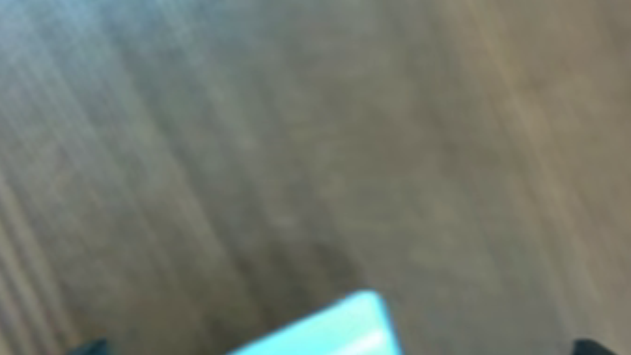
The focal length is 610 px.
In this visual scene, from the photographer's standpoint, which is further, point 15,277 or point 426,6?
point 426,6

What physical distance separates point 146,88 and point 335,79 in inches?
1.89

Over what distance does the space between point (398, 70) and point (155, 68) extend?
2.51 inches

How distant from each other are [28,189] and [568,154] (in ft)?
0.487

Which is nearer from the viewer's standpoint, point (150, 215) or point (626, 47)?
point (150, 215)

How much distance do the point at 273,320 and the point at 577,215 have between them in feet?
0.320

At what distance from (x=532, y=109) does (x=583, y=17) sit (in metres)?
0.034

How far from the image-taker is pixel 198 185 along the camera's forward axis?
0.503ft

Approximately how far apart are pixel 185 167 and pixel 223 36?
0.112ft

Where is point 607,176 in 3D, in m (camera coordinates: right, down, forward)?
(0.091, 0.000, 0.185)

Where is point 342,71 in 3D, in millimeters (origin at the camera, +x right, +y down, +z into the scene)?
(7, -28, 161)

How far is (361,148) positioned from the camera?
16.4 centimetres

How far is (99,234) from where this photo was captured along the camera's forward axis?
5.84 inches

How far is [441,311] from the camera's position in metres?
0.172

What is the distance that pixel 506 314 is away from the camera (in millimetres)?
178

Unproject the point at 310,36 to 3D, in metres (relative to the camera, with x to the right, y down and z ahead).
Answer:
(-0.001, -0.037, 0.159)

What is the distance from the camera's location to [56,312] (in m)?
0.147

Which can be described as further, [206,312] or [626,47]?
[626,47]

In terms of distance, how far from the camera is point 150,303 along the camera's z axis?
15.2 centimetres

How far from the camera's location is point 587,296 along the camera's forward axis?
18.5cm

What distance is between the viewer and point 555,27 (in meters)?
0.177
